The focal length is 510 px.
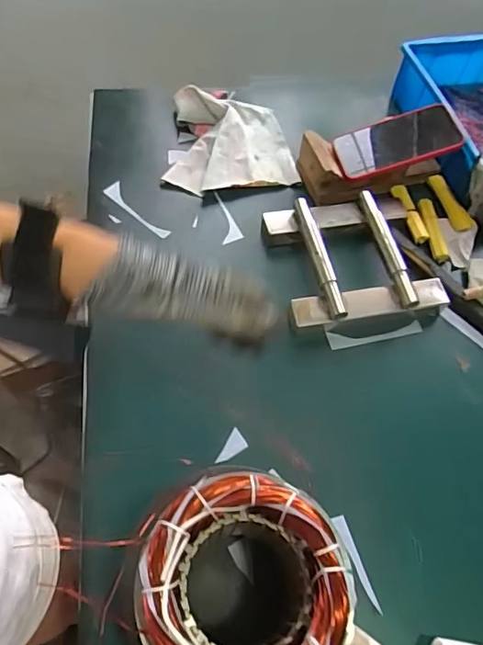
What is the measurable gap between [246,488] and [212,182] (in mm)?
475

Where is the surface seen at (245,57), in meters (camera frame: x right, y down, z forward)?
(0.013, -0.833, 1.600)

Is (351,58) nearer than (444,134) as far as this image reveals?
No

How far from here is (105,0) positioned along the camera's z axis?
54.56 inches

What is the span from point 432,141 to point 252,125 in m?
0.263

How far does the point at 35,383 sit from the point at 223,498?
3.439ft

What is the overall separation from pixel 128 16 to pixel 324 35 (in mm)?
589

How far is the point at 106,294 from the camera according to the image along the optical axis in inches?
12.75

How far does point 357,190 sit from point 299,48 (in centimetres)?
109.5

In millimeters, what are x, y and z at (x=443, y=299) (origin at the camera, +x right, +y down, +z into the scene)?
(246, -29, 619)

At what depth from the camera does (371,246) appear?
68.7 centimetres

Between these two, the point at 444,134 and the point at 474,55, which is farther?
the point at 474,55

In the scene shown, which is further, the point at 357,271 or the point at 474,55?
the point at 474,55

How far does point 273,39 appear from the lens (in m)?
1.558

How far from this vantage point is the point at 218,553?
47.3 centimetres

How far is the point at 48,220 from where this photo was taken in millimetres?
302

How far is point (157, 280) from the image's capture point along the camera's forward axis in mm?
325

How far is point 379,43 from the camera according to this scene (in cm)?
160.2

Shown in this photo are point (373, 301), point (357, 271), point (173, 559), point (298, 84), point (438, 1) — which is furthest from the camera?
point (438, 1)

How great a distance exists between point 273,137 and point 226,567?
593mm

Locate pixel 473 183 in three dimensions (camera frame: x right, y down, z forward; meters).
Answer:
(0.311, -0.187, 0.682)

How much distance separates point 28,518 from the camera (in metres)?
0.525

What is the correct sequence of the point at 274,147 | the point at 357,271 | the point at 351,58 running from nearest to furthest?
the point at 357,271, the point at 274,147, the point at 351,58
